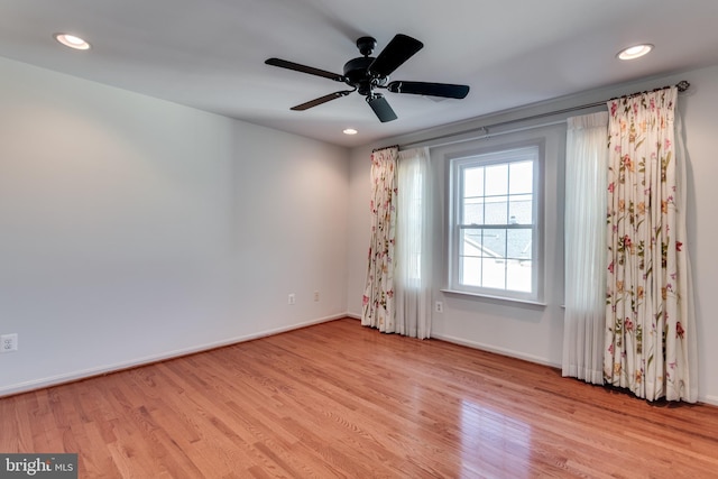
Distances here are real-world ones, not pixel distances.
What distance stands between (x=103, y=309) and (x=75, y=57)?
6.31 ft

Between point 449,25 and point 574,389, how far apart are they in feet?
9.14

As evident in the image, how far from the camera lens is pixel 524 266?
3.43m

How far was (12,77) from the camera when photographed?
2.50 meters

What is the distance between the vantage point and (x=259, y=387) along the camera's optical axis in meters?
2.73

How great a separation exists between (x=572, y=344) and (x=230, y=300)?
3.31 metres

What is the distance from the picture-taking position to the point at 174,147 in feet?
10.9

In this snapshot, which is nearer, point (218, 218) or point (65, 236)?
point (65, 236)

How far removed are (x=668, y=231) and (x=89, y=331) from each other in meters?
4.51

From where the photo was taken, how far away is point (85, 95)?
110 inches

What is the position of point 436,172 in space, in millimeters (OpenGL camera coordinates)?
(896, 773, -4008)

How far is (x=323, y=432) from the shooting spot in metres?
2.13

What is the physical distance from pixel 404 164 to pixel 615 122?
207 centimetres

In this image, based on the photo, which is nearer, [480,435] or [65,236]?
[480,435]

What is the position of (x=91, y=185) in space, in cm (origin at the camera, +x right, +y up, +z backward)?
(-218, 44, -284)

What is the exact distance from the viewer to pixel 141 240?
311cm

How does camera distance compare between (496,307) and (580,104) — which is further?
(496,307)

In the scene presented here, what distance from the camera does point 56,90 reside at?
8.75 ft

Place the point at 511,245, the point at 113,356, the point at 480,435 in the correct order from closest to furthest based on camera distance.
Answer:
the point at 480,435
the point at 113,356
the point at 511,245

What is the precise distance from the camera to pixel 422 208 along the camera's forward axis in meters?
4.02

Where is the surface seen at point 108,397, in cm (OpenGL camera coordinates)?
(-182, -115, -254)

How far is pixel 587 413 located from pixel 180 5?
3.53 metres

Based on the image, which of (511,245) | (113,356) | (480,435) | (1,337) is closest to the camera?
(480,435)
